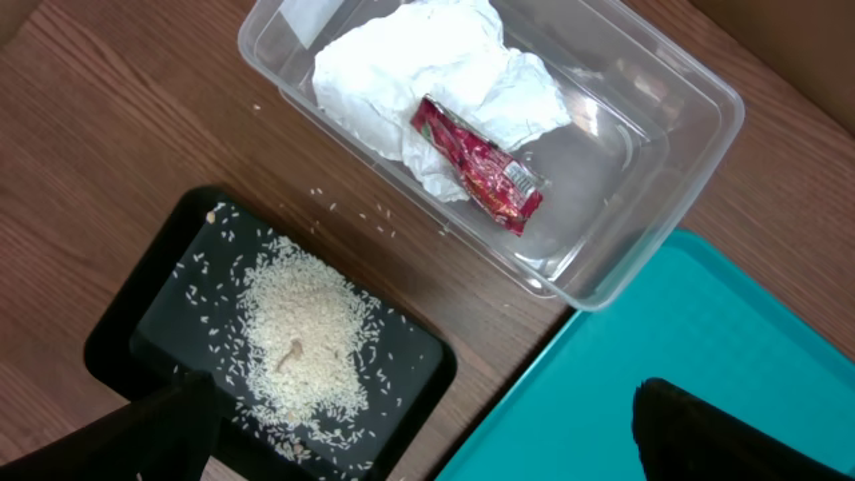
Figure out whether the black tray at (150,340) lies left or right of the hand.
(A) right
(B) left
(B) left
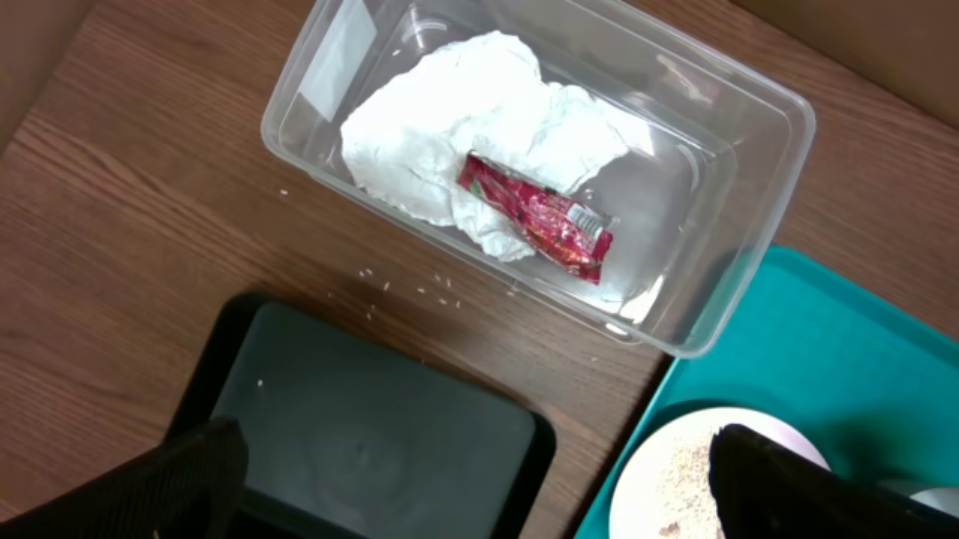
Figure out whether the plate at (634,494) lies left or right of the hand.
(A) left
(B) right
(B) right
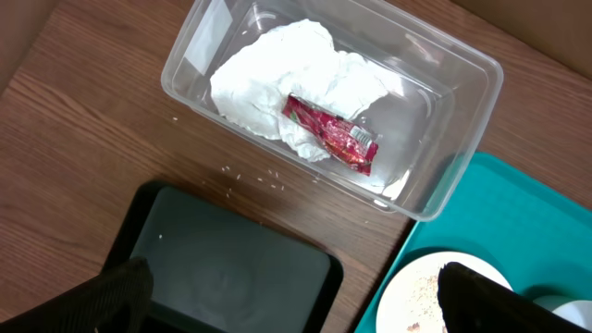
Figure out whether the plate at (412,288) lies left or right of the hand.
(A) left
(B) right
(B) right
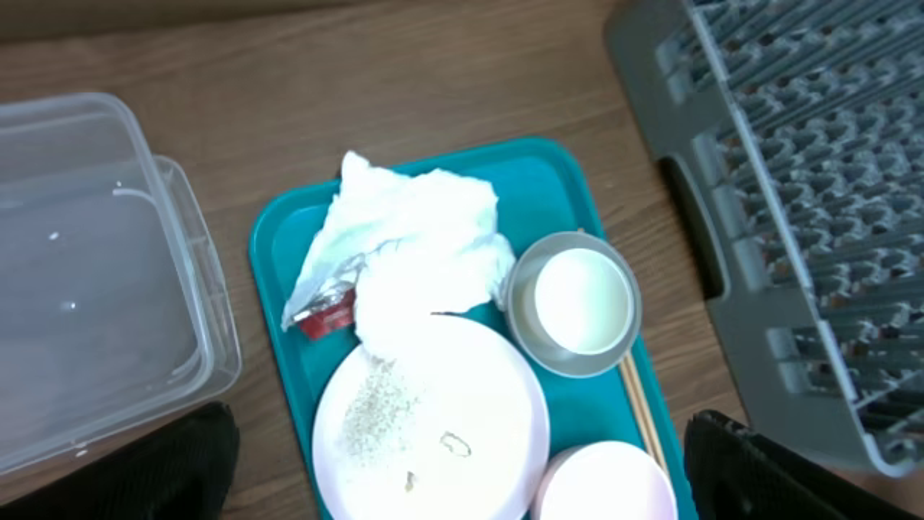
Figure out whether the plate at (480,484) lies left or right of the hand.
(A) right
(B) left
(A) right
